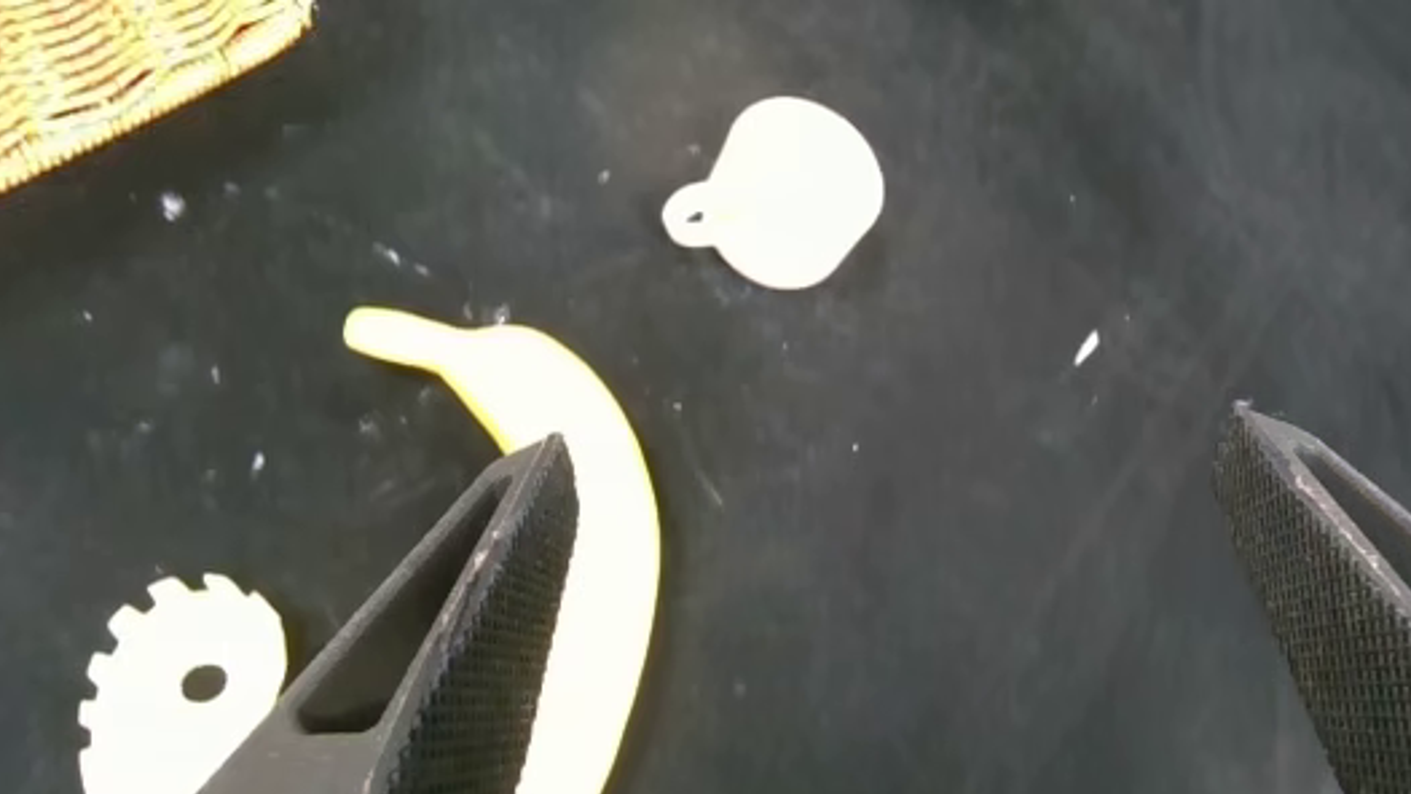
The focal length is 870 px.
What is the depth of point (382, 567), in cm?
23.5
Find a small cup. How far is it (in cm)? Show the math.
Position in the image: (784, 205)
Edges: (729, 261), (846, 122)
Size in the image = sqrt((846 - 729)^2 + (261 - 122)^2) = 182 px
Physical size ≈ 6.3 cm
Distance = focal length * physical size / size in the image = 870 * 6.3 / 182 = 30.1 cm
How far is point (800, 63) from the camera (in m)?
0.351
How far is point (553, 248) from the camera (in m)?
0.283
